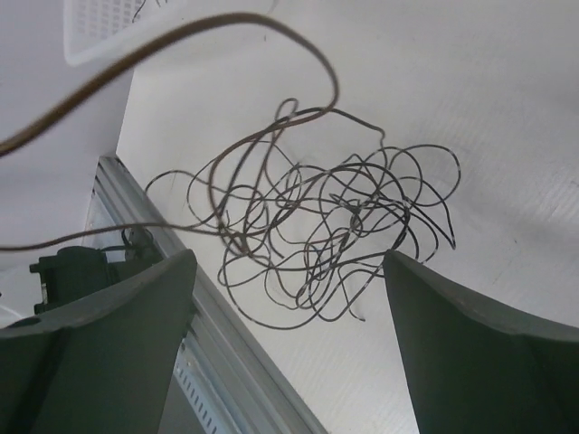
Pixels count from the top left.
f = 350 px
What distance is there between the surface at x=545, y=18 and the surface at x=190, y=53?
388 millimeters.

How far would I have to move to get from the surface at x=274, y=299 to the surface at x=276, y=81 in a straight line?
216 millimeters.

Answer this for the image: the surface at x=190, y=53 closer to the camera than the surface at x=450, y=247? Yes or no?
No.

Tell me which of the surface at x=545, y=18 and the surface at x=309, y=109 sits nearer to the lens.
The surface at x=545, y=18.

